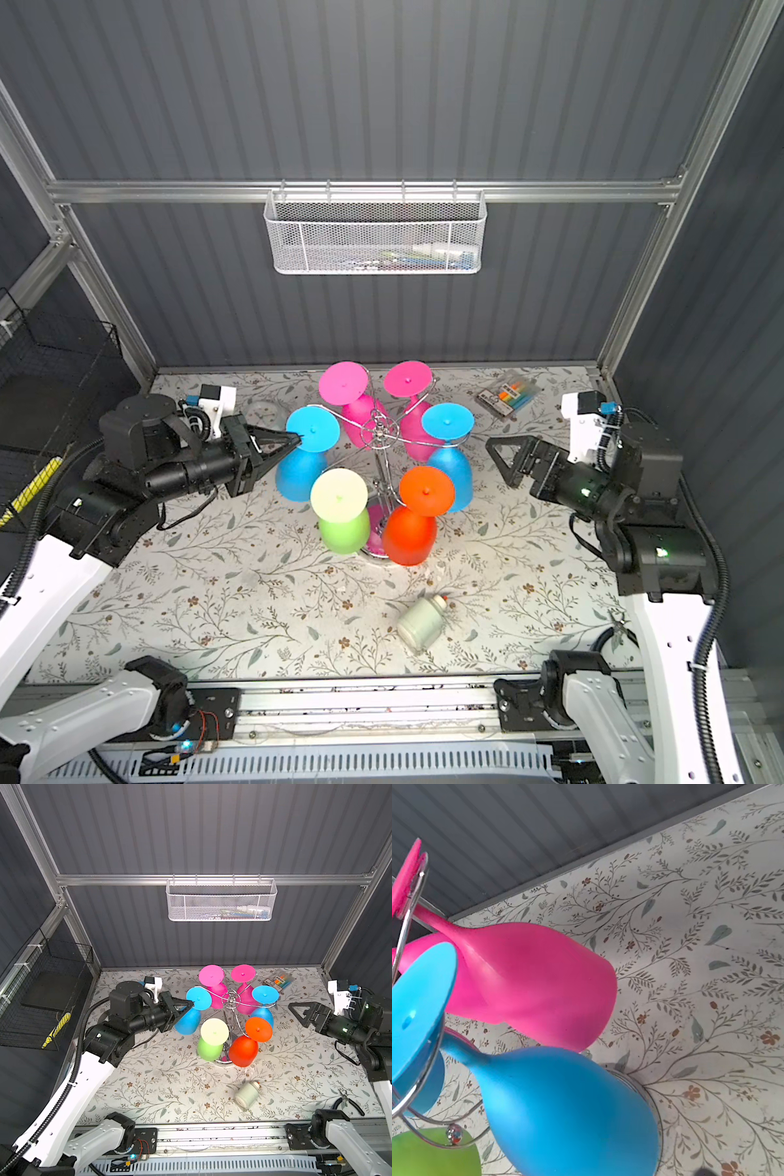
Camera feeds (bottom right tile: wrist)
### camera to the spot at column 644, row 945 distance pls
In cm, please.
around 53.6 cm

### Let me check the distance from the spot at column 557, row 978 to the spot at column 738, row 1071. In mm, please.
around 231 mm

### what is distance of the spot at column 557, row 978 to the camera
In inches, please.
around 11.0 in

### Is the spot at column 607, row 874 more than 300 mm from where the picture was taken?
yes

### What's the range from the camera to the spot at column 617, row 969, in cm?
around 54.4 cm

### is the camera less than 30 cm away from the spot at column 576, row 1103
yes

